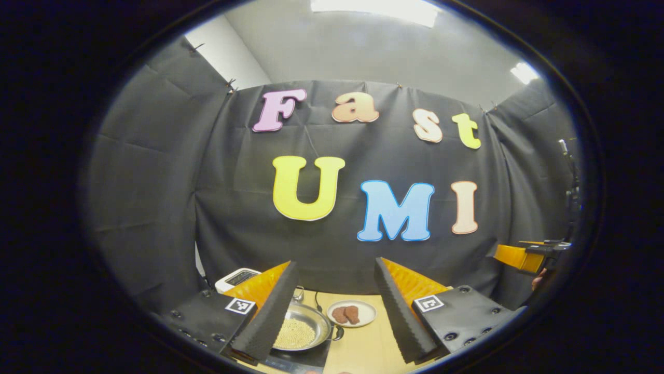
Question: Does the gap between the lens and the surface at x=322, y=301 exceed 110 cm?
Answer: No

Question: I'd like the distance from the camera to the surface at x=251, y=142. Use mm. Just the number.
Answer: 826

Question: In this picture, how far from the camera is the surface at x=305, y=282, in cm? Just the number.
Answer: 71.8

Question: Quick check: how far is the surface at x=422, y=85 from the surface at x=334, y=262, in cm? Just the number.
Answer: 240.5

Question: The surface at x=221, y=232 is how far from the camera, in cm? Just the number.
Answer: 76.9

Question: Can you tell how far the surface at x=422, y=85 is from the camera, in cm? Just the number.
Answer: 153.0

